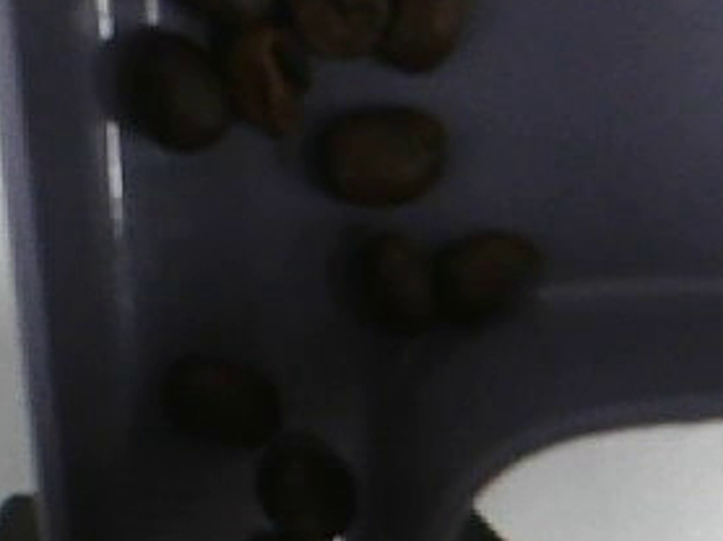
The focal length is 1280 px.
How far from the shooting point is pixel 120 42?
11.8 centimetres

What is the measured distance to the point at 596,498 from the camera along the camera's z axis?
15.0 centimetres

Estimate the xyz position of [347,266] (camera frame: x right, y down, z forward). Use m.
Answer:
(-0.001, 0.000, 0.125)

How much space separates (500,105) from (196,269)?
0.033 metres

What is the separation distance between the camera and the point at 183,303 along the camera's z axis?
0.407 feet

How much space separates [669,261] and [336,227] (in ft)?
0.107

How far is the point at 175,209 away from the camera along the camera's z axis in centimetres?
12.2

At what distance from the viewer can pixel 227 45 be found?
11.6cm

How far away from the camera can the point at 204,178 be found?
12.1 centimetres

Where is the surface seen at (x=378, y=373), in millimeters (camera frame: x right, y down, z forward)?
(2, 10, 129)

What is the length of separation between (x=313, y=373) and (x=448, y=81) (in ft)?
0.103

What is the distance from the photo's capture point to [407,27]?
0.383 ft

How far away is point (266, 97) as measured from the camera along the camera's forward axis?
11.4 centimetres

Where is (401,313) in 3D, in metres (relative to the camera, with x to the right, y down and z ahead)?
(0.004, 0.004, 0.124)

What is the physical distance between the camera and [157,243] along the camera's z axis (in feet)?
0.402

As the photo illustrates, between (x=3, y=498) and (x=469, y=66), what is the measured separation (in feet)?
0.230

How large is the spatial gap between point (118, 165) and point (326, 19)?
24 millimetres

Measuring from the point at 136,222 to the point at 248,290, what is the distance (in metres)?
0.013
